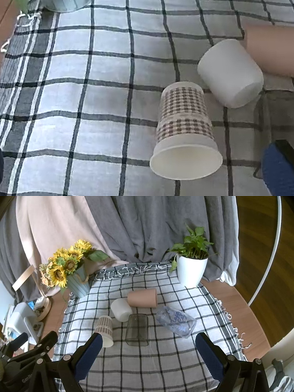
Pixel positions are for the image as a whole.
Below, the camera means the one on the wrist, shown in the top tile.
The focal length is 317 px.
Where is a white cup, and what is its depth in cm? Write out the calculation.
Position in the image: (229, 72)
Edge pixels: (210, 91), (252, 58)
Apparent span = √((252 - 210)² + (91 - 58)²) = 53 px
Physical span ≈ 6.5 cm
Depth = focal length · physical span / apparent span = 317 · 6.5 / 53 = 38.9 cm
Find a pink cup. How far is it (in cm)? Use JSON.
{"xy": [284, 51], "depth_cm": 37.8}
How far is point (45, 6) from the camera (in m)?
0.52
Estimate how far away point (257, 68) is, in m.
0.36
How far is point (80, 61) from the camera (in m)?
0.44
